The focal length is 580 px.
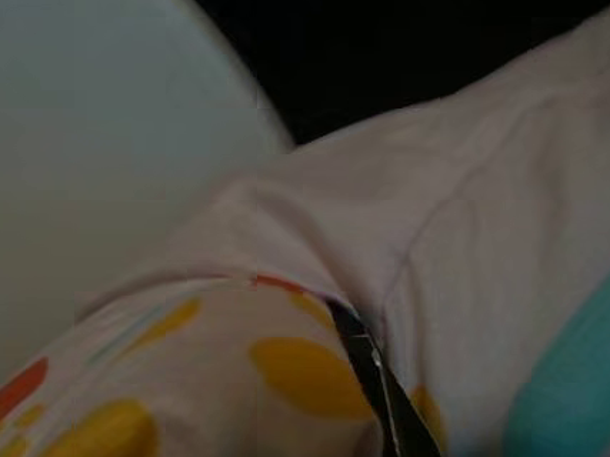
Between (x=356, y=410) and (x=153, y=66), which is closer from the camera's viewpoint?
(x=356, y=410)

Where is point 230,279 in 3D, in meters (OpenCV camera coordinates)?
(-0.012, 0.008, 0.095)

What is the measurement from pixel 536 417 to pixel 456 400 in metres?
0.012

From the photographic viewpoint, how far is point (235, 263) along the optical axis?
11.1cm

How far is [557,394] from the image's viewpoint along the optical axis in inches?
3.52

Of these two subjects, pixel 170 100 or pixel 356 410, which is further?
pixel 170 100

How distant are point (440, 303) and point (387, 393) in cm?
3.6

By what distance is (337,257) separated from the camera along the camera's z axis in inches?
4.27

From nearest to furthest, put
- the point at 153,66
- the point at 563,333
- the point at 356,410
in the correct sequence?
the point at 356,410 < the point at 563,333 < the point at 153,66

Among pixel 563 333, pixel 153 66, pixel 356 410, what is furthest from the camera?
pixel 153 66

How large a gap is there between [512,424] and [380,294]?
1.14 inches

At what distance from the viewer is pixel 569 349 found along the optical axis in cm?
9.5

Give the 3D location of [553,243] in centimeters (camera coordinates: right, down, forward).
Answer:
(4.6, 0.3, 11.1)

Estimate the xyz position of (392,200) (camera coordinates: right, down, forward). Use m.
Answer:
(0.017, -0.006, 0.120)

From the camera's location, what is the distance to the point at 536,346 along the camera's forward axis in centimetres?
9.7

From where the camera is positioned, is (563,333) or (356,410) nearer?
(356,410)

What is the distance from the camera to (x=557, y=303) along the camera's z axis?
102mm

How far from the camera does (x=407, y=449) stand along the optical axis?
0.066 metres

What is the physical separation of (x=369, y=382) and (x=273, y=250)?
45 millimetres

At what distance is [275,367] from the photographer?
6.6 centimetres

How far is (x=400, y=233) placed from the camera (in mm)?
113

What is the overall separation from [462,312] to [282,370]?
0.046 meters
